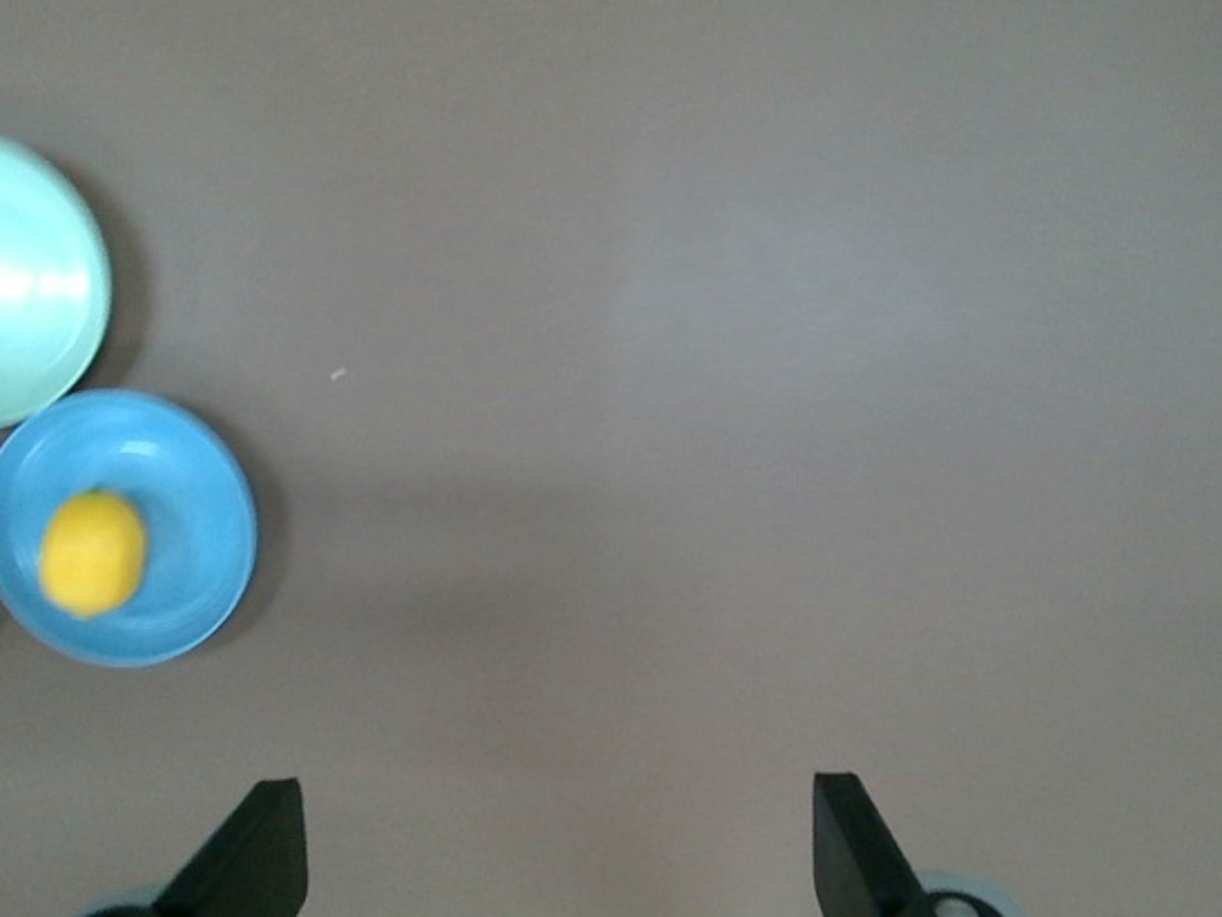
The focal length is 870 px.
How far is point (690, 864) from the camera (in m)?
0.66
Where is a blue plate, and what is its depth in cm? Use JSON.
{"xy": [195, 505], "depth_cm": 62.6}
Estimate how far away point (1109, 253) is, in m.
0.60
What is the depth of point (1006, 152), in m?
0.59
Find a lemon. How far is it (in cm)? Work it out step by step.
Location: (92, 552)
Edges: (78, 617), (109, 492)
Span in the image = sqrt((109 - 78)**2 + (617 - 492)**2) = 129 px
True span ~ 8.9 cm
Distance = focal length * true span / span in the image = 870 * 8.9 / 129 = 60.0 cm
